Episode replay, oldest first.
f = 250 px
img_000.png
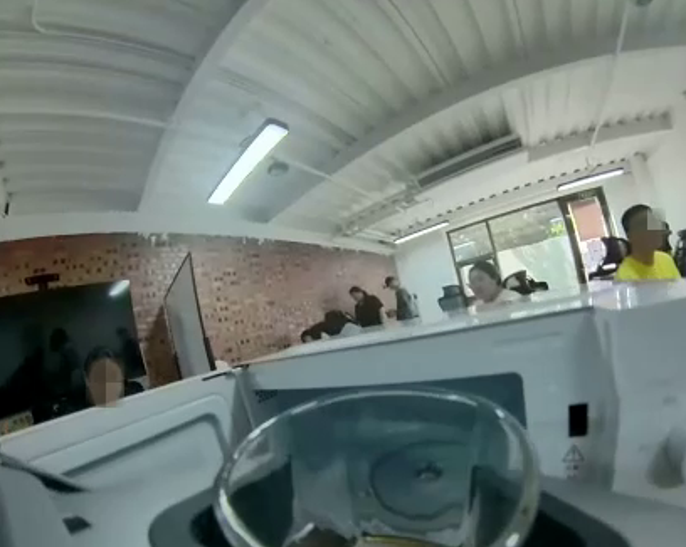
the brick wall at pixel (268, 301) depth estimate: 3.47 metres
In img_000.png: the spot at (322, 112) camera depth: 2.39 metres
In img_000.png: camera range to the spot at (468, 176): 3.26 metres
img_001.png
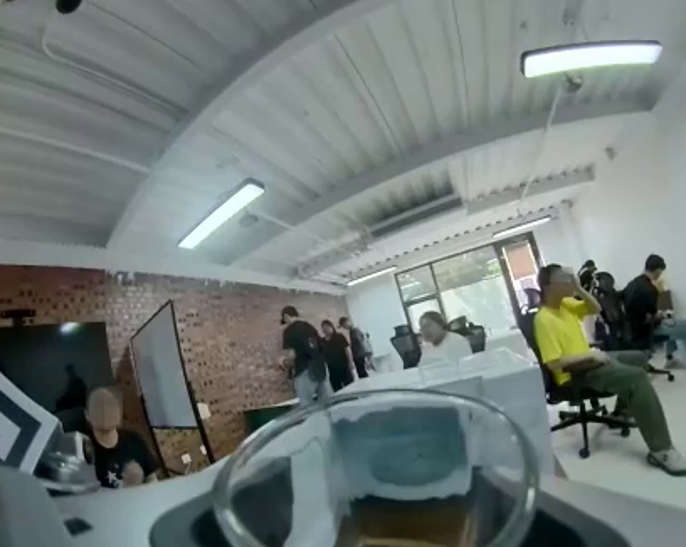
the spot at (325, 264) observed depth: 4.79 metres
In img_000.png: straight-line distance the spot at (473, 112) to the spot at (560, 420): 3.41 metres
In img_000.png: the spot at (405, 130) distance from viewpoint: 2.46 metres
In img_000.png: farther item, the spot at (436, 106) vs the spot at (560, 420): the spot at (436, 106)
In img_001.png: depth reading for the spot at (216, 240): 3.55 metres
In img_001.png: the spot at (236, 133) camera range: 2.10 metres
